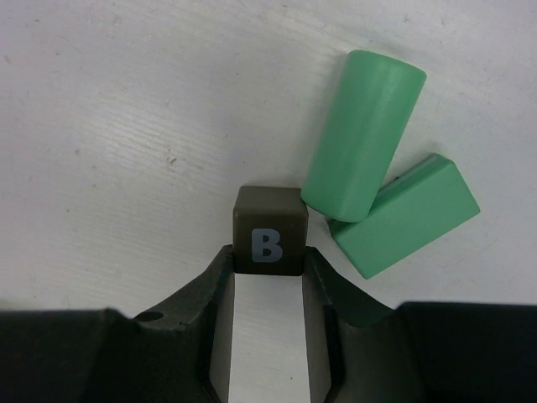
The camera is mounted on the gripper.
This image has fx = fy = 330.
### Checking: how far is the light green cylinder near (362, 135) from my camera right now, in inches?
4.7 inches

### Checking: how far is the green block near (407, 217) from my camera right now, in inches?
5.5 inches

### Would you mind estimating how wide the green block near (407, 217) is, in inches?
1.2 inches

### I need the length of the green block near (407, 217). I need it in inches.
2.3 inches

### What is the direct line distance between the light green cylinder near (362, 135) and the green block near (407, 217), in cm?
4.5 centimetres

